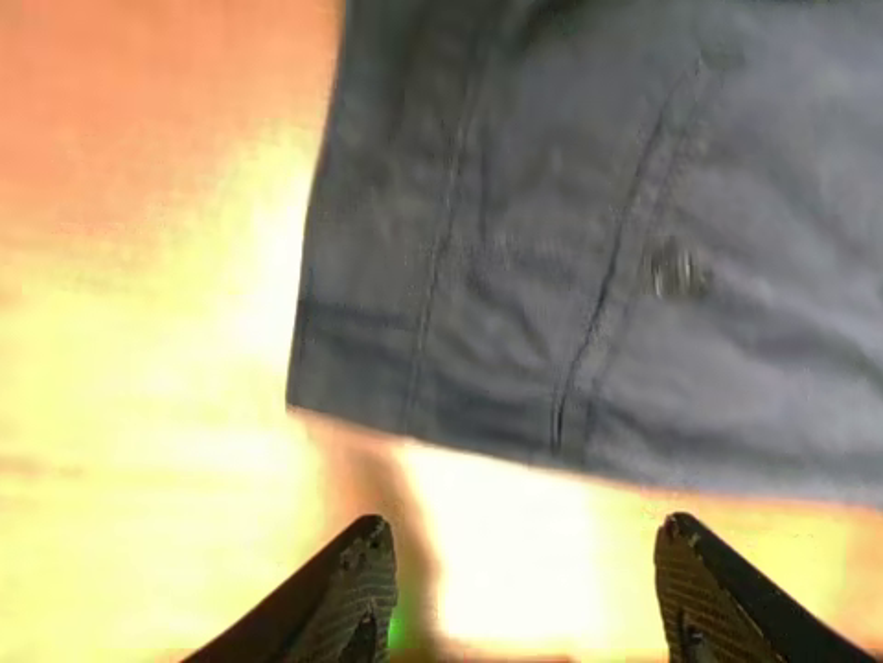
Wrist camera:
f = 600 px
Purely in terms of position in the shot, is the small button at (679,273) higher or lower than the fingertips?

higher

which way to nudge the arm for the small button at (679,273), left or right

right

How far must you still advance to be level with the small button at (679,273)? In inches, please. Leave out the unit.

5.0

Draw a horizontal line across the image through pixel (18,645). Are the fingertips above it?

yes

